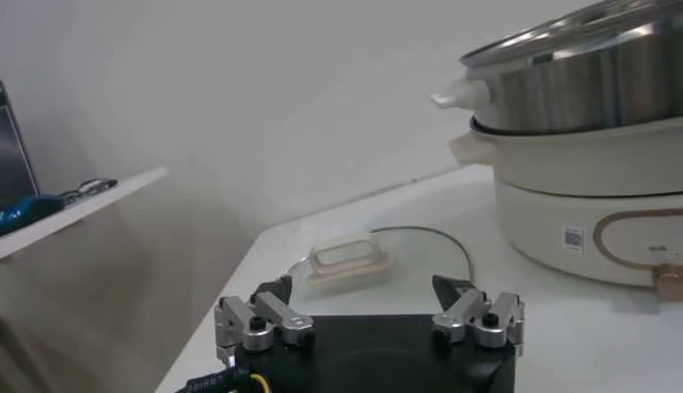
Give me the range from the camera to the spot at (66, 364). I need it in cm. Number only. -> 100.8
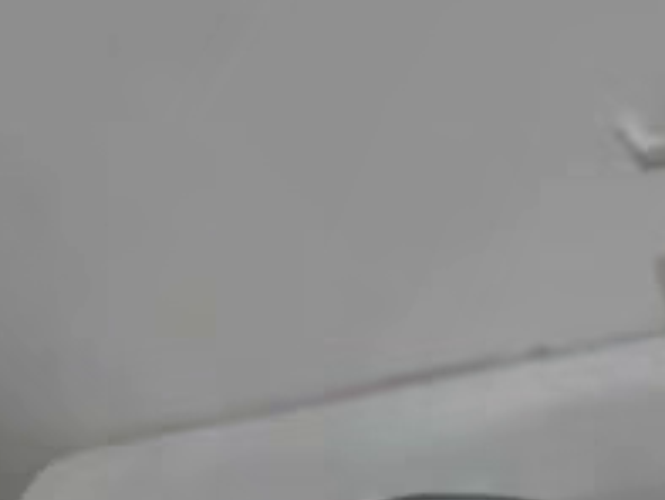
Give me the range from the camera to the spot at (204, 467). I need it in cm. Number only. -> 69.0
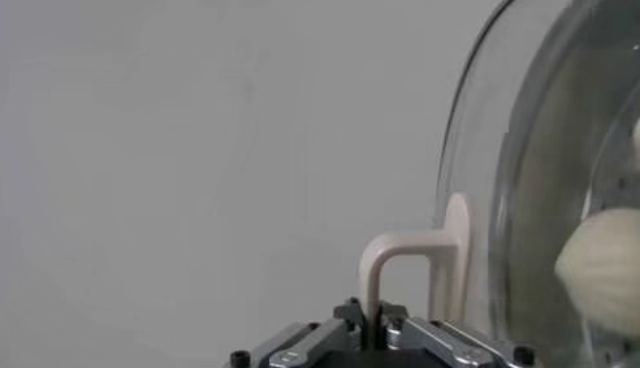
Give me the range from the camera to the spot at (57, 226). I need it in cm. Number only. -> 55.9
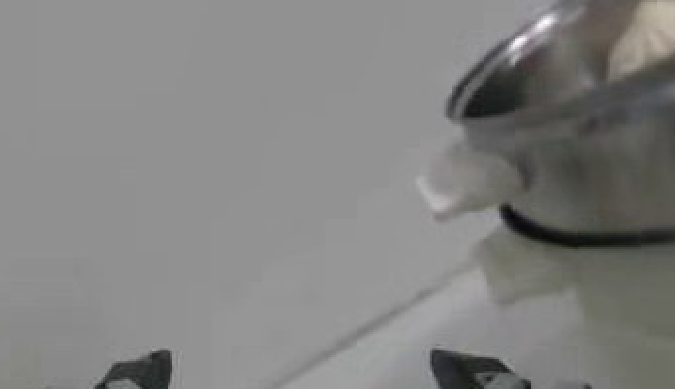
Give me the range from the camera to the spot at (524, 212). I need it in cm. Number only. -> 35.4
